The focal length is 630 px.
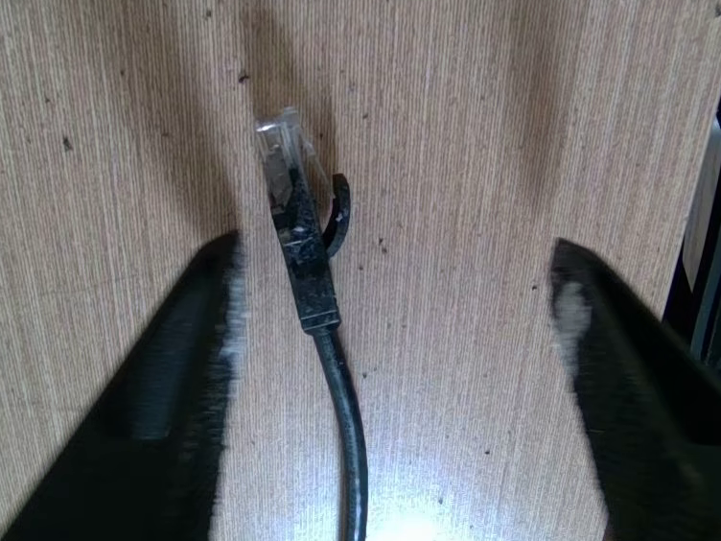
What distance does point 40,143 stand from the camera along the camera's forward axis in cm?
12.0

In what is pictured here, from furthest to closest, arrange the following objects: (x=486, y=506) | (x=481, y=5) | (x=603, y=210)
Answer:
(x=486, y=506)
(x=603, y=210)
(x=481, y=5)

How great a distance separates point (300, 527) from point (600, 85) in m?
0.13

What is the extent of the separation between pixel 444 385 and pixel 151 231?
7.8 centimetres

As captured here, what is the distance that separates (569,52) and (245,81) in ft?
0.21

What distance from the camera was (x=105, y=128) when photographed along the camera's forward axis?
12.0 cm

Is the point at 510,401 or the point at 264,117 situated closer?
the point at 264,117

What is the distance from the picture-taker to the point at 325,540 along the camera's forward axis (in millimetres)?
173

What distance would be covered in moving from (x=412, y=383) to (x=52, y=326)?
8.4 cm

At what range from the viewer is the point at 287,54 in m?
0.12

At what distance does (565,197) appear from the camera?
0.14 metres

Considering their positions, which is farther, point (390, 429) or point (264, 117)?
point (390, 429)

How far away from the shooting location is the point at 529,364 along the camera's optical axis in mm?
154

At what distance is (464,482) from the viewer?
0.17 metres

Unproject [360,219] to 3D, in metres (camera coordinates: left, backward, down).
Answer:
(0.000, -0.132, -0.011)

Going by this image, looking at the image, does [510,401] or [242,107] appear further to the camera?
[510,401]

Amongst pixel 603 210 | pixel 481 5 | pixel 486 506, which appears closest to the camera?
pixel 481 5

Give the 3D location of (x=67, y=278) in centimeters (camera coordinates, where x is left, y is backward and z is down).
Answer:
(6.3, -13.3, 0.2)

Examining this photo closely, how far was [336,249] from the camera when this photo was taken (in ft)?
0.44

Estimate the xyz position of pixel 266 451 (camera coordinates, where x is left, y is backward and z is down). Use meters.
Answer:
(0.024, -0.154, 0.045)

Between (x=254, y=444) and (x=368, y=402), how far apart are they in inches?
1.19

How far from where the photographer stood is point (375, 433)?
157 millimetres
